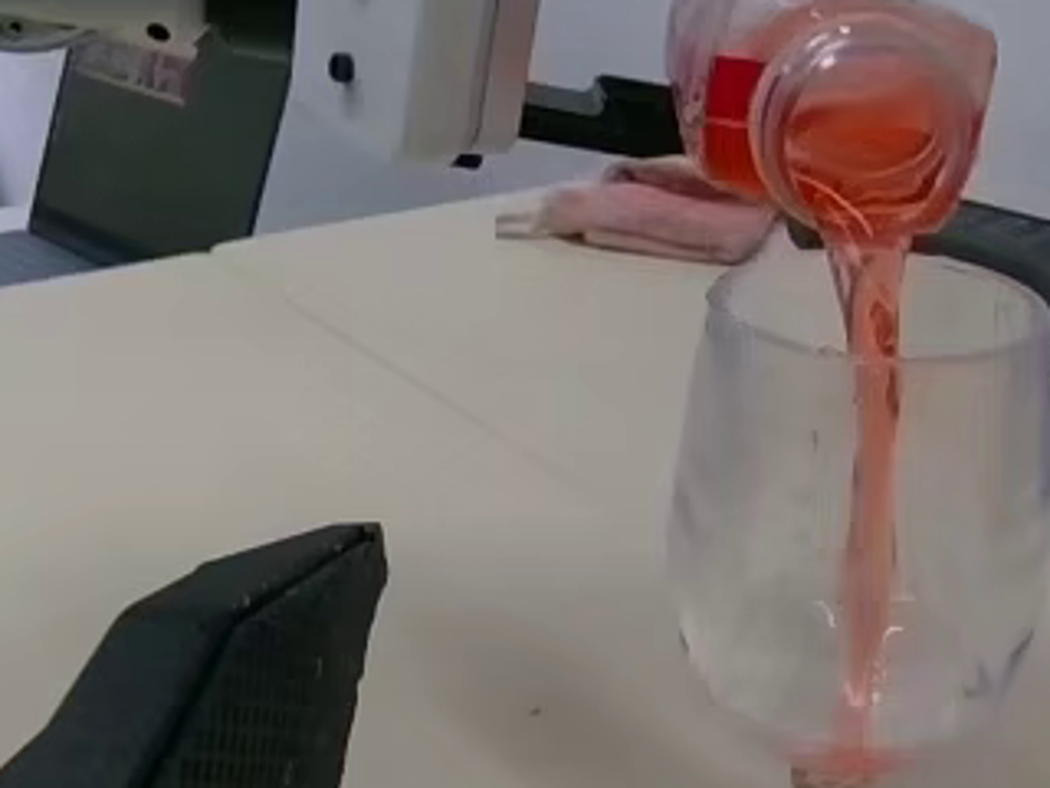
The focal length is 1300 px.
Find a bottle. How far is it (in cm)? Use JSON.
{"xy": [831, 100], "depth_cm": 23.2}
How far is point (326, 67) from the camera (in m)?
0.261
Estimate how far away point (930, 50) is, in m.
0.234
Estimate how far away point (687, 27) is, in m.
0.258
